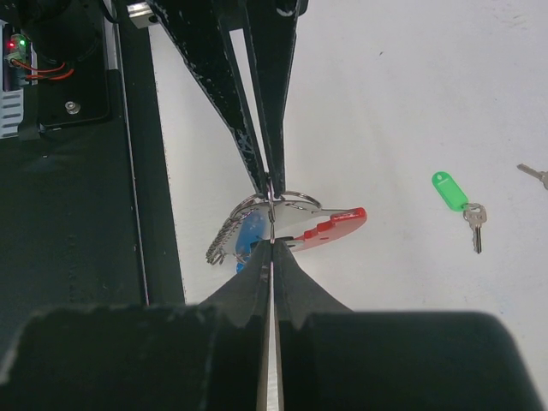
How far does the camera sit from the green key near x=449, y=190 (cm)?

35.5 centimeters

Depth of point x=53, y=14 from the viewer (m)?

0.303 meters

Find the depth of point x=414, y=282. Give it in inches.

12.9 inches

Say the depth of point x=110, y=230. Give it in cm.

31.7 centimeters

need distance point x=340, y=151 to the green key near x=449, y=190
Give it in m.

0.124 meters

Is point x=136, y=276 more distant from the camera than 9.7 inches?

yes

